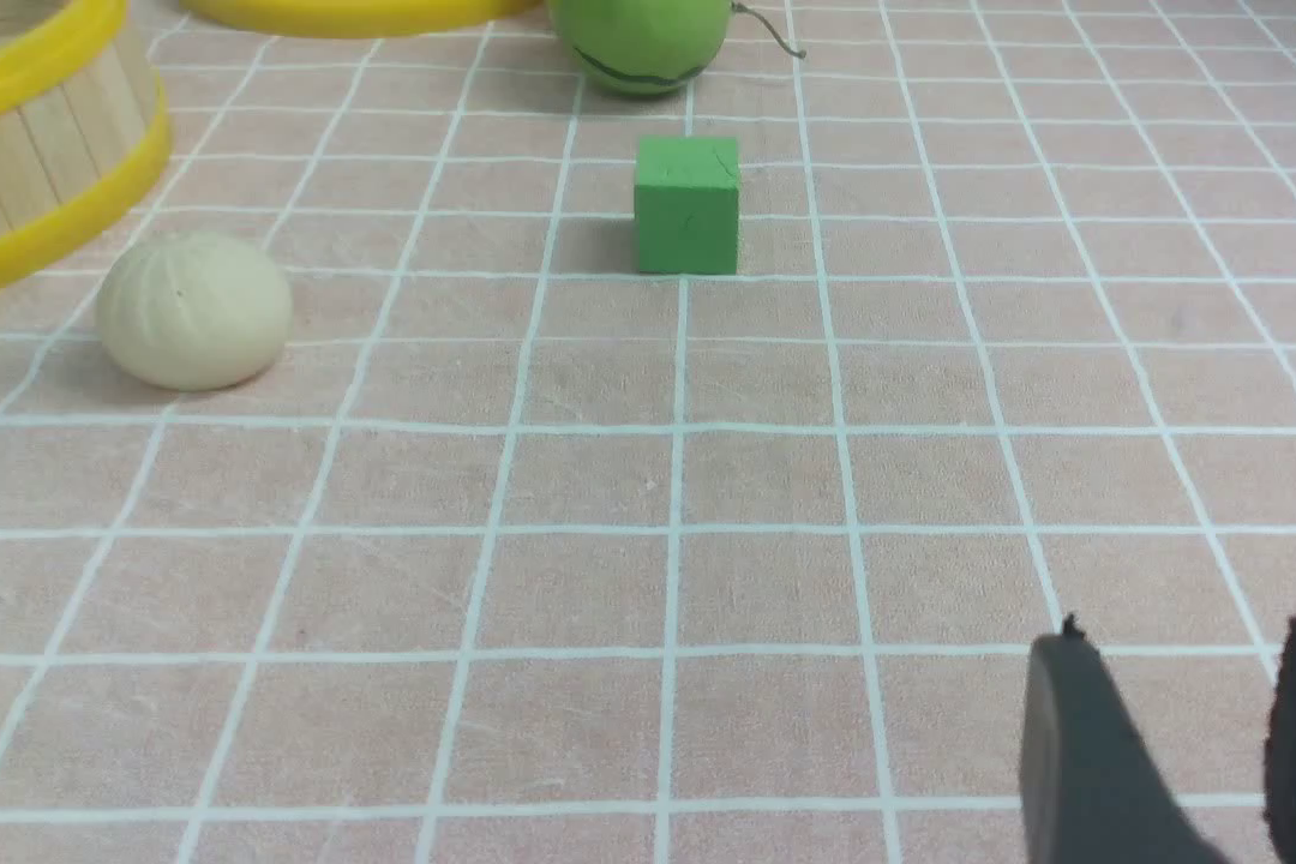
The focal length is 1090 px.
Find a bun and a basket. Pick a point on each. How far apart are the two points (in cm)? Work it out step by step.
Bun: at (193, 311), depth ≈ 30.3 cm
Basket: at (40, 157), depth ≈ 35.1 cm
Gap in the image plane ≈ 9.3 cm
Depth gap = 35.1 − 30.3 = 4.8 cm
Straight-line distance = √(gap in the image plane² + depth gap²) = √(9.3² + 4.8²) = 10.5 cm
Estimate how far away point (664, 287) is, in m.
0.37
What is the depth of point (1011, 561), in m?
0.28
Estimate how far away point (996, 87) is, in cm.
48.0
